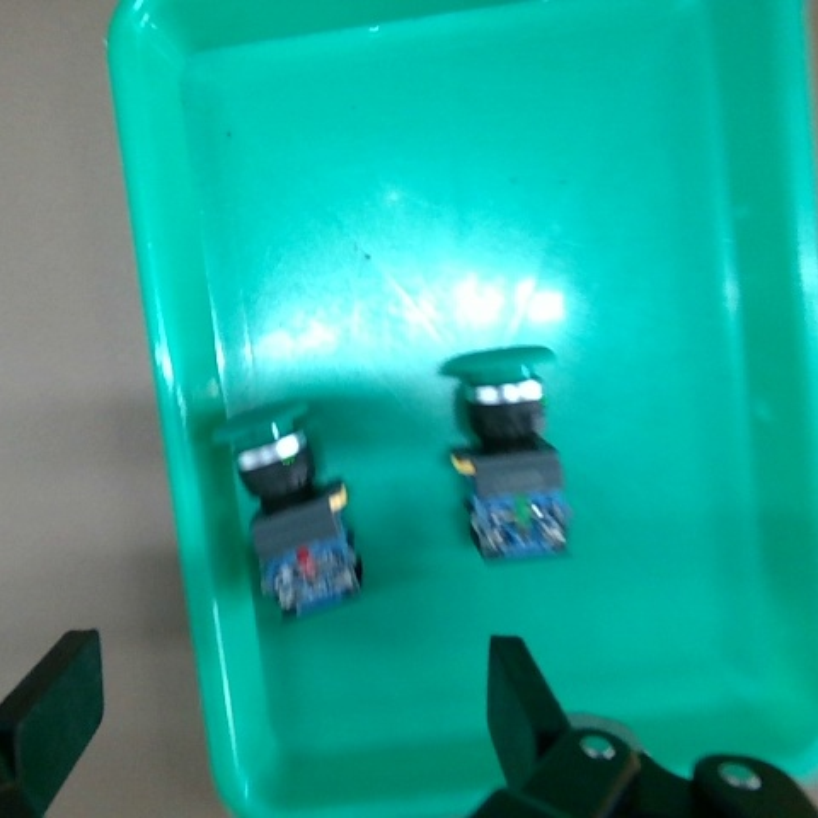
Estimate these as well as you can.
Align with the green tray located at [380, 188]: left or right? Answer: right
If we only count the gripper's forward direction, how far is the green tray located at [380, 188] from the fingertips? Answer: 0.118 metres
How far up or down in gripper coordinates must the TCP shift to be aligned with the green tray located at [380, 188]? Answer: up: 0.137 metres
